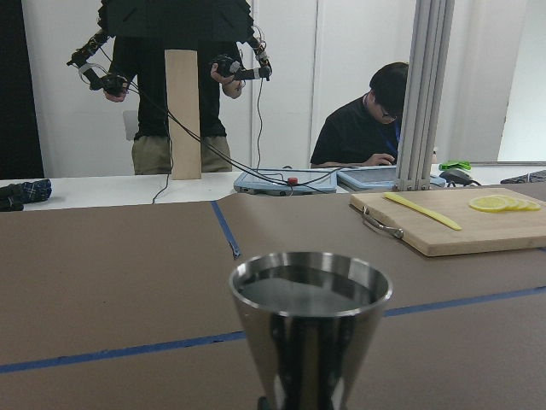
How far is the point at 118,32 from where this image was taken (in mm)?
1123

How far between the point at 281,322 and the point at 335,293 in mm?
50

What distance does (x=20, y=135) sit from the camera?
6.919 feet

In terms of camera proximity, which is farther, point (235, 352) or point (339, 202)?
point (339, 202)

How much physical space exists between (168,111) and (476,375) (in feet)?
3.654

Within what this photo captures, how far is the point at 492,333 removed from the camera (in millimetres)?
348

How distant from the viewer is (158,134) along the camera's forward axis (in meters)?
1.573

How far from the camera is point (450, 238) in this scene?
0.509 meters

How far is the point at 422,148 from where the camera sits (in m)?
0.755

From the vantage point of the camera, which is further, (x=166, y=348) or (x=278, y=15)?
(x=278, y=15)

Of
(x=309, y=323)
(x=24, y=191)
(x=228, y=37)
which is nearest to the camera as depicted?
(x=309, y=323)

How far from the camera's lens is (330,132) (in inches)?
72.09

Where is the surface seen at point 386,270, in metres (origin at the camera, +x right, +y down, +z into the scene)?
(0.131, 0.073, 0.461)

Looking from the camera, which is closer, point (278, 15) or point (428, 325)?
point (428, 325)

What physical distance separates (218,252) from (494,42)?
2.612 metres

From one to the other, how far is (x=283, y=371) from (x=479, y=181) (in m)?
1.383

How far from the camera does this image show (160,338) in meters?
0.332

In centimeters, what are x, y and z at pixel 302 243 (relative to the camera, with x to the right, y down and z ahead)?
(3.9, 4.9, 53.2)

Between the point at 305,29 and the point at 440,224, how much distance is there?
2292 millimetres

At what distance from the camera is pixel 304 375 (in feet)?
0.521

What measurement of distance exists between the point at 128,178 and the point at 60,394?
3.586 ft

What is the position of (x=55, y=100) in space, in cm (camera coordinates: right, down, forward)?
(-122.1, -59.7, 221.2)

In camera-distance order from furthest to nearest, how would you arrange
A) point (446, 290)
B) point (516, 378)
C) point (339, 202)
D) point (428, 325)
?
1. point (339, 202)
2. point (446, 290)
3. point (428, 325)
4. point (516, 378)
